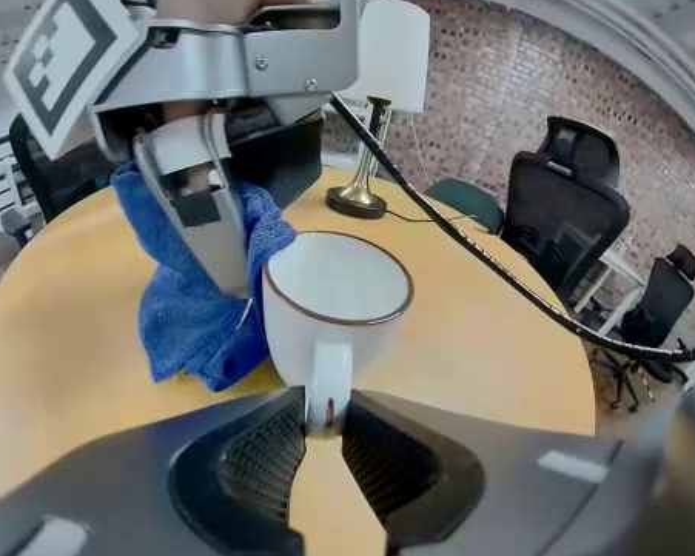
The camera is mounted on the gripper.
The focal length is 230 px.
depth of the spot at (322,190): 54 centimetres
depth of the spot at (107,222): 25 centimetres
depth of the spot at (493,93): 150 centimetres
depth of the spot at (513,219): 87 centimetres
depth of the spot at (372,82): 30 centimetres
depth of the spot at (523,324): 29 centimetres
